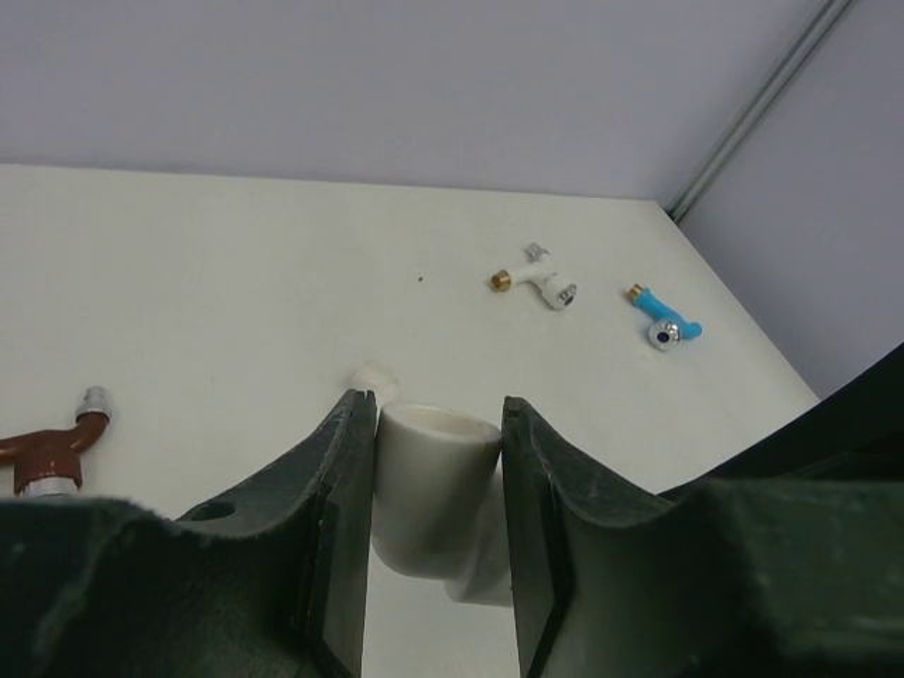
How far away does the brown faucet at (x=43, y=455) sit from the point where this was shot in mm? about 363 millimeters
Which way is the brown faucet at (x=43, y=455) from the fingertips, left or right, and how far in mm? 267 millimeters left
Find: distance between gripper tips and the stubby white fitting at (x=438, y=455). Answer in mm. about 21 millimeters
